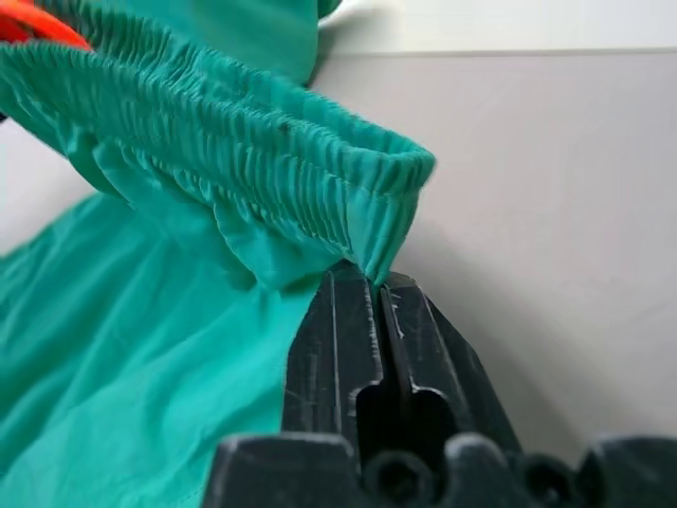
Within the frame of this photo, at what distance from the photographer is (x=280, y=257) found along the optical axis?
115mm

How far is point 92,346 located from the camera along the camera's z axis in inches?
8.06

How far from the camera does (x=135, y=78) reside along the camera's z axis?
0.11 metres

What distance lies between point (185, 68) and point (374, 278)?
0.07 metres

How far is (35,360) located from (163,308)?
75 mm

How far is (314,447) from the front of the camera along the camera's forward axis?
52mm

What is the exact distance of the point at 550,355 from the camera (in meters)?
0.13

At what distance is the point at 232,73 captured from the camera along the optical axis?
9.4cm

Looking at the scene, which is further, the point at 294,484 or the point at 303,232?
the point at 303,232

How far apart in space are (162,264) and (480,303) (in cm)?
14.6

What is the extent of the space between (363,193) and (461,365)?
0.105 ft

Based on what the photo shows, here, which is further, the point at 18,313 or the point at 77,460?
the point at 18,313

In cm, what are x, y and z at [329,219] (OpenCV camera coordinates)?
(-0.1, -0.7, 8.5)

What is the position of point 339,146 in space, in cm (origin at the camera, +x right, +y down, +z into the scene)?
(0.1, -1.9, 7.4)

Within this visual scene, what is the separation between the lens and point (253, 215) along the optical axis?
0.11m

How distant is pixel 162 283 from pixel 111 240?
0.05 meters

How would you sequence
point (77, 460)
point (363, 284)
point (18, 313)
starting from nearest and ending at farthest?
1. point (363, 284)
2. point (77, 460)
3. point (18, 313)

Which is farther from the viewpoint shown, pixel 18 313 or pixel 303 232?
pixel 18 313

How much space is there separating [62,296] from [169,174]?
0.506 feet

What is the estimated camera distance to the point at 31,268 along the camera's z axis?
0.774ft

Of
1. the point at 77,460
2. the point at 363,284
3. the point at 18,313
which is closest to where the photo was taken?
the point at 363,284

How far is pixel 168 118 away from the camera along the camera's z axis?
110 mm

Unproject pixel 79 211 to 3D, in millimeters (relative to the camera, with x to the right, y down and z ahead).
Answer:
(-149, -25, 243)
